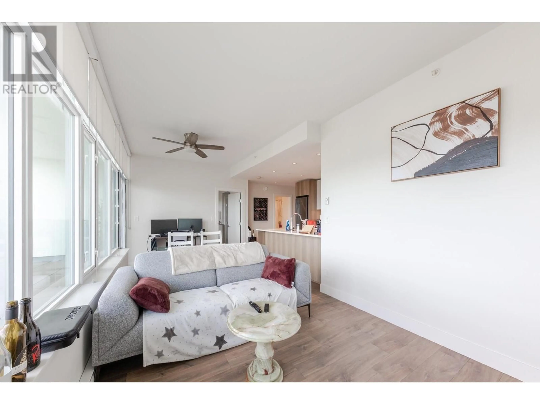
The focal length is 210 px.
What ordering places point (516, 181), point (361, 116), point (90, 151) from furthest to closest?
point (361, 116) → point (90, 151) → point (516, 181)

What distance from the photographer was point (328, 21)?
1316mm

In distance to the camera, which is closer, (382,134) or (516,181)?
(516,181)

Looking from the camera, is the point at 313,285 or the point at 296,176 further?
the point at 296,176

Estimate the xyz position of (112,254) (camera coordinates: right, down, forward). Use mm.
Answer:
(-2631, 874, 3537)

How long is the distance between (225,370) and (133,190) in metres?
4.96

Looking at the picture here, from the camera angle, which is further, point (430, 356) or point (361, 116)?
point (361, 116)

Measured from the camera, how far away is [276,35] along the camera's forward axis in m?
1.70

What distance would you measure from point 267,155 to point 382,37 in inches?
112

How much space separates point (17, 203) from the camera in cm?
104

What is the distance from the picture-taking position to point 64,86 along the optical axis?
1.49 m

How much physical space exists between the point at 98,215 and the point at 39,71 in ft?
5.58

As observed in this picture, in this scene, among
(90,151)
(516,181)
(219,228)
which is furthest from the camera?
(219,228)

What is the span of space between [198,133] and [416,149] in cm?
337

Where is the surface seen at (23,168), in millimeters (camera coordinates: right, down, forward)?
(-1225, -171, 1052)

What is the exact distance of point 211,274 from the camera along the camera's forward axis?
250 cm

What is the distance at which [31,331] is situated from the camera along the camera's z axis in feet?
2.86

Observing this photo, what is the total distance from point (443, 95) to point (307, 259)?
2.97m

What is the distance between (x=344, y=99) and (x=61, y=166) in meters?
2.98

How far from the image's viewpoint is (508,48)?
5.30 feet

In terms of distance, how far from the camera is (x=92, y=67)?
6.29ft

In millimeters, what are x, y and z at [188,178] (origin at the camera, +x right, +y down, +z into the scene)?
(-2247, -672, 5859)

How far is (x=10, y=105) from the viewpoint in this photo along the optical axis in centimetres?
102
